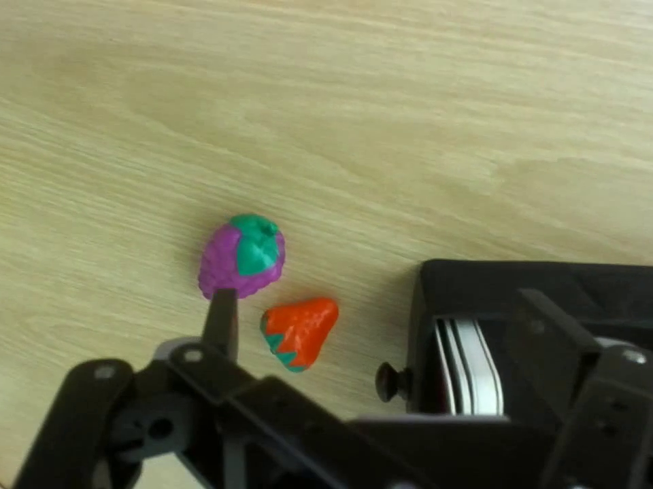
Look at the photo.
The camera is separated from the toy strawberry @ <300, 331> by 31 centimetres.
Looking through the camera, pixel <320, 354> is about 36 centimetres away.
The distance from the purple toy berry @ <222, 265> to the toy strawberry @ <300, 331> is 6 centimetres.
The purple toy berry @ <222, 265> appears at a camera distance of 29 centimetres.
Between pixel <649, 296> and pixel <266, 367>, the one more in the foreground is pixel <649, 296>.
The segment joining pixel <492, 390> and pixel <266, 367> has a length of 19 centimetres.
